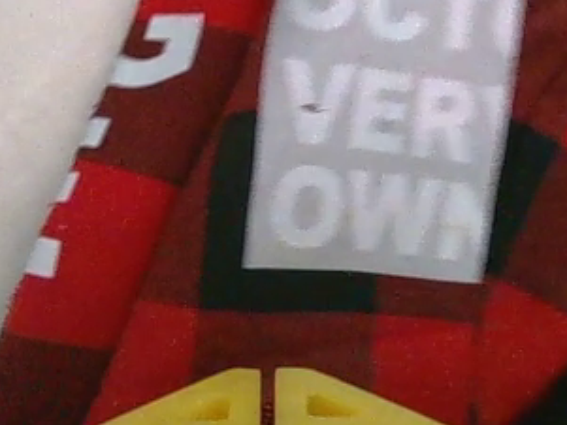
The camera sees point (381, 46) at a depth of 147 millimeters.
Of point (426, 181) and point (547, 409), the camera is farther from point (547, 409).
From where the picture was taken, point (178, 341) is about 148 millimeters away.
